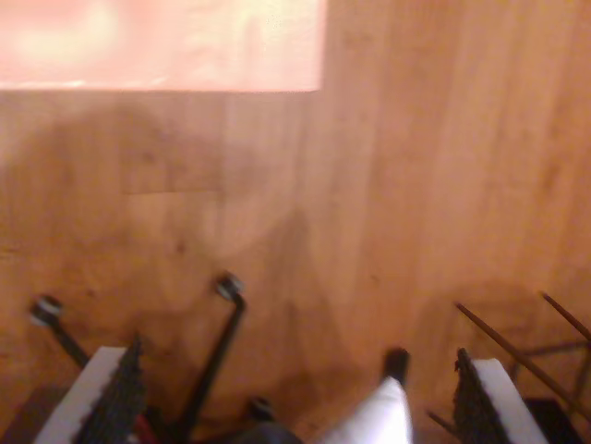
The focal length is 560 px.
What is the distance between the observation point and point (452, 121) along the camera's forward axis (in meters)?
0.390

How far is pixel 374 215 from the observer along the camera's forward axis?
396mm

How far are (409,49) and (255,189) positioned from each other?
129 millimetres

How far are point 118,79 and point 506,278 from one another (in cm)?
36.7

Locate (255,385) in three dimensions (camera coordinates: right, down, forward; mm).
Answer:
(-34, 121, 413)

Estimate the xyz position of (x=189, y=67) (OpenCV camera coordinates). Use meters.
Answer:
(-0.053, -0.072, 0.266)

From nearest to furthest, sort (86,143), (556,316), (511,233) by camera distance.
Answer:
(86,143), (511,233), (556,316)

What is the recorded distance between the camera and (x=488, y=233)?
45.5 cm

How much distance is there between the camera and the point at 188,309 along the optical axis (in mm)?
362

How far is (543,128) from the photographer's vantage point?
43.1 centimetres

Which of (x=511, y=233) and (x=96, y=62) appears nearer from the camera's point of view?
(x=96, y=62)

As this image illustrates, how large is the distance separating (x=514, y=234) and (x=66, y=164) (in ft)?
1.144

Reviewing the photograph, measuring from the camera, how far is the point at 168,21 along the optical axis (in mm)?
254

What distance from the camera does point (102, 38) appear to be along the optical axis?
246mm

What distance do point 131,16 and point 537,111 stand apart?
0.304 m

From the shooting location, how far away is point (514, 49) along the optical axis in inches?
15.24

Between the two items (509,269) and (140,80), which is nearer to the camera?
(140,80)

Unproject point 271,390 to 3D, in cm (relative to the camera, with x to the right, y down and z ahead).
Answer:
(-2.3, 12.8, 42.3)

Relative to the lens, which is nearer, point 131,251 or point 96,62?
point 96,62

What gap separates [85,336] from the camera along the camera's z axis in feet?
1.106

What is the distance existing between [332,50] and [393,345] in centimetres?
24.9

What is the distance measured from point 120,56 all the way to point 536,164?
0.329m

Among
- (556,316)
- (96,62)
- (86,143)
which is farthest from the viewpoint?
(556,316)
